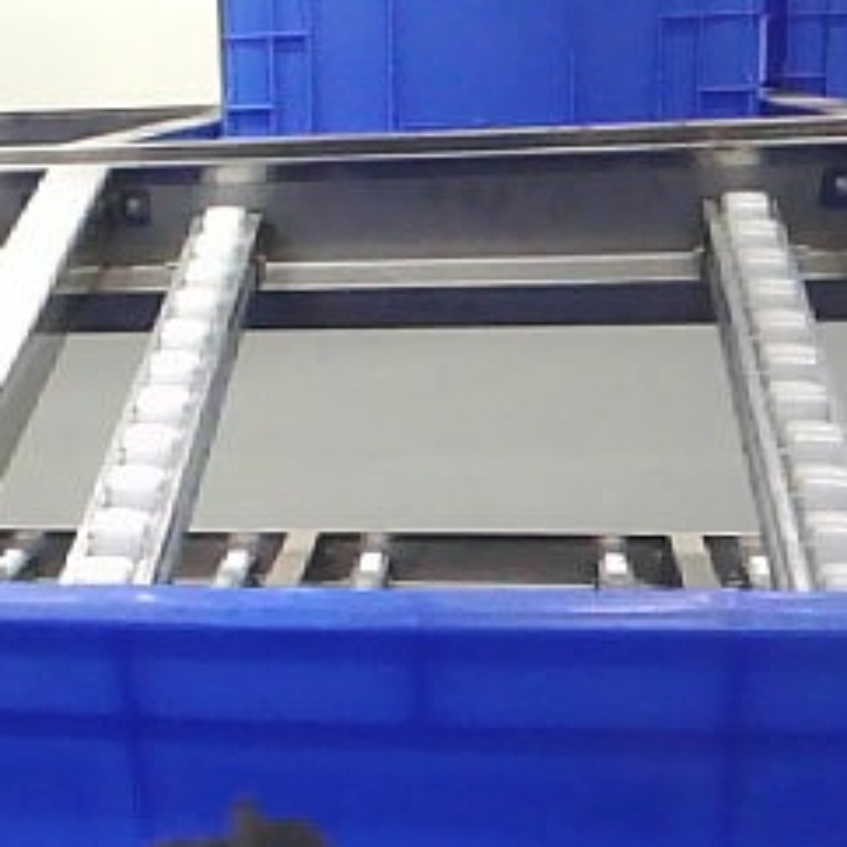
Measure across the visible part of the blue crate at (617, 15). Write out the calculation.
Physical size ≈ 42.4 cm
Edge pixels: (227, 37), (762, 6)
Size in the image = √((762 - 227)² + (37 - 6)²) = 536 px
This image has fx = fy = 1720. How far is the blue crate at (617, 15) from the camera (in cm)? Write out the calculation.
Distance = focal length × physical size / size in the image = 1720 × 42.4 / 536 = 136.1 cm
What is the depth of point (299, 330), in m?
1.058
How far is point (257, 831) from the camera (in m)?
0.115
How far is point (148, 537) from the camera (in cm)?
72.3
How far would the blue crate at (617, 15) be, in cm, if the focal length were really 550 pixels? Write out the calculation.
Distance = focal length × physical size / size in the image = 550 × 42.4 / 536 = 43.5 cm
